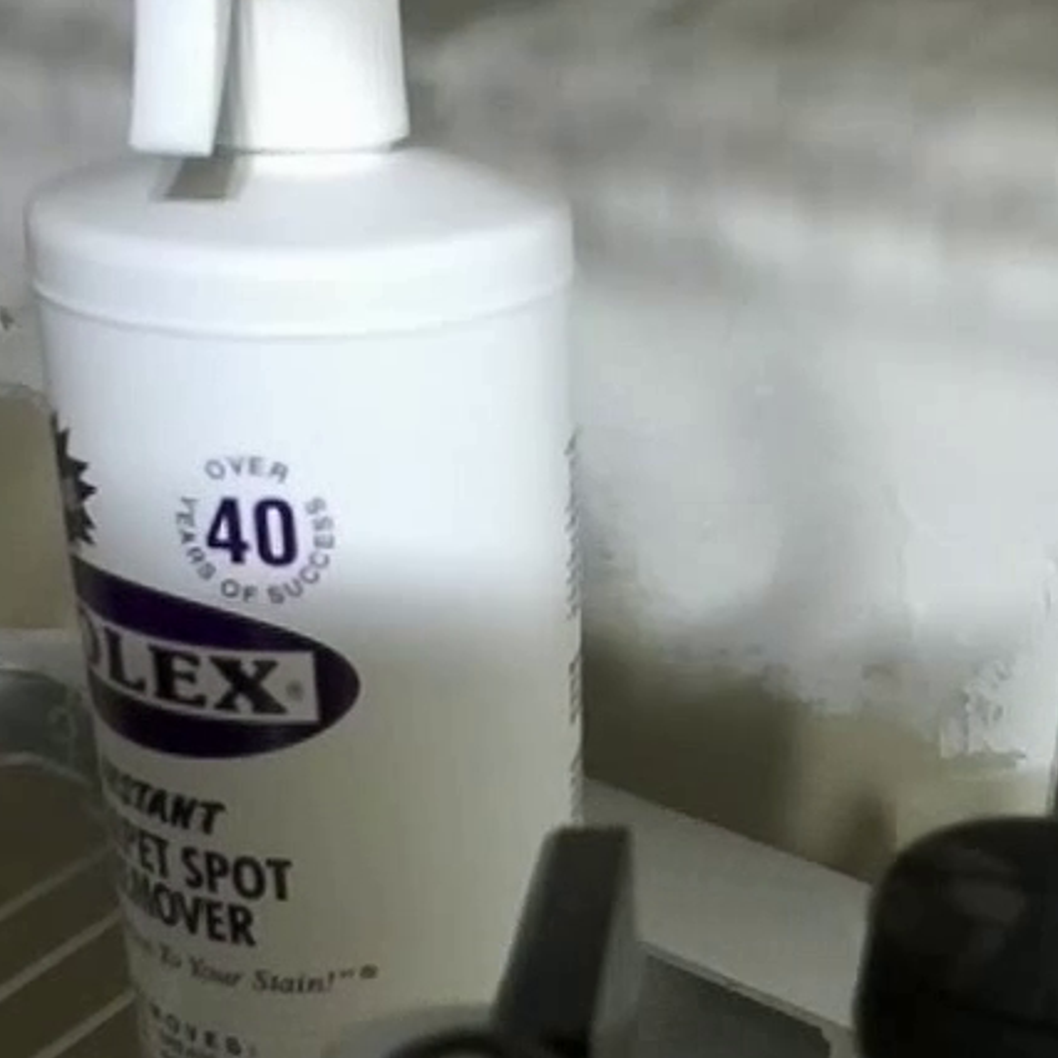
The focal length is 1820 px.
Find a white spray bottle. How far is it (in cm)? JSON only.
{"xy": [331, 492], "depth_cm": 25.7}
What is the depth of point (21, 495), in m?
0.581
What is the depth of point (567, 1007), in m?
0.126
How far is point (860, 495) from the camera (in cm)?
44.9
